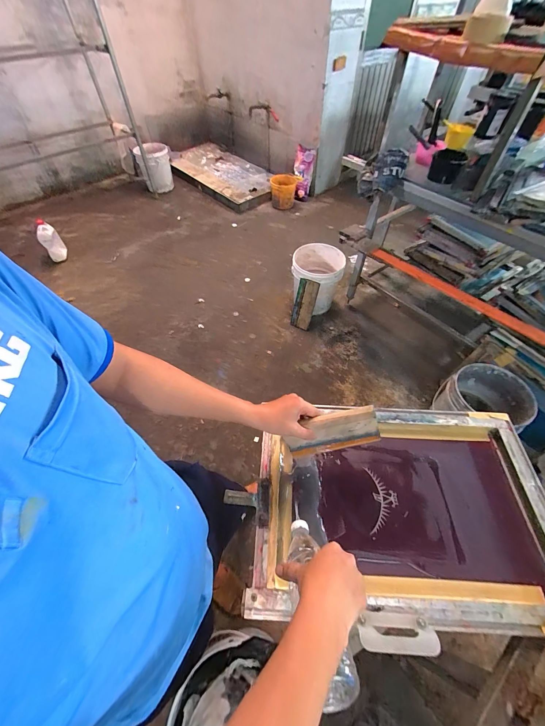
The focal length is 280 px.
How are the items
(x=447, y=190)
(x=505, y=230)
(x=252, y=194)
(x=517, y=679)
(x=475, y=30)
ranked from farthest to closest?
(x=252, y=194) > (x=447, y=190) > (x=505, y=230) > (x=475, y=30) > (x=517, y=679)

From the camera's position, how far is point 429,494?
23.37 inches

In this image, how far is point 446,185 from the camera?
3.544 feet

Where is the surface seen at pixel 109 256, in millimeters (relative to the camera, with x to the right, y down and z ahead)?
(-1255, -821, 2177)

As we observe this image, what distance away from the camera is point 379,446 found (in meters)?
0.662

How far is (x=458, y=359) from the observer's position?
1.434 metres

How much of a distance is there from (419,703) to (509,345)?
4.125 feet

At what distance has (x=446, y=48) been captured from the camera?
0.787 meters

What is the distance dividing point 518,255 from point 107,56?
9.191 feet

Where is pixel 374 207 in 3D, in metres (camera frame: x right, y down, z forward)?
(0.496, -0.758, 1.371)

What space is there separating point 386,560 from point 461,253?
1.479 metres

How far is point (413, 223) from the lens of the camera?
2118 mm

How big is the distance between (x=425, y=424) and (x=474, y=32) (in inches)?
40.94

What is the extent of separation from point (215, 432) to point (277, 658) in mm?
1161

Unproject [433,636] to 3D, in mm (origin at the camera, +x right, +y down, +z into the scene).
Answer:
(245, 417, 430)

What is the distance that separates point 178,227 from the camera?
2424 mm

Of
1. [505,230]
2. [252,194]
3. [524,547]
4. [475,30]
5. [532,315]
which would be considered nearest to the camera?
[524,547]

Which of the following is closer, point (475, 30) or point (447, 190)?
point (475, 30)

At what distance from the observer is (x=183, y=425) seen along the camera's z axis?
140.7 centimetres

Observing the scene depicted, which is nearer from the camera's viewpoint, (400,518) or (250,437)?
(400,518)

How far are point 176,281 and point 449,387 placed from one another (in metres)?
1.853

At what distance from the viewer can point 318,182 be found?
8.157 ft
